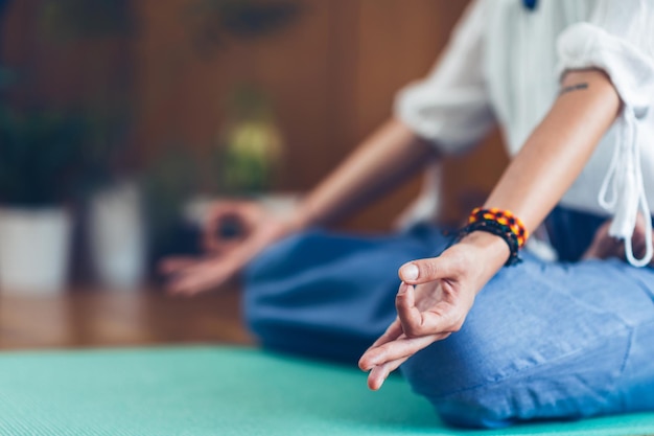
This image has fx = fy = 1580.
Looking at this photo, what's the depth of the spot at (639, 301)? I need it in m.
approximately 1.63 m

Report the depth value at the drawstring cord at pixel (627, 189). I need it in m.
approximately 1.61 m

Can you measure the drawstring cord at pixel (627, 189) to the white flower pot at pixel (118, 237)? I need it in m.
approximately 2.05 m

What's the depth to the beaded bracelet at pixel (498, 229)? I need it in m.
approximately 1.53 m

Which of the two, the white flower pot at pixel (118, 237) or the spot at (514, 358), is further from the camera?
the white flower pot at pixel (118, 237)

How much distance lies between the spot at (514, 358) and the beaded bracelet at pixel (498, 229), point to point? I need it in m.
approximately 0.13 m

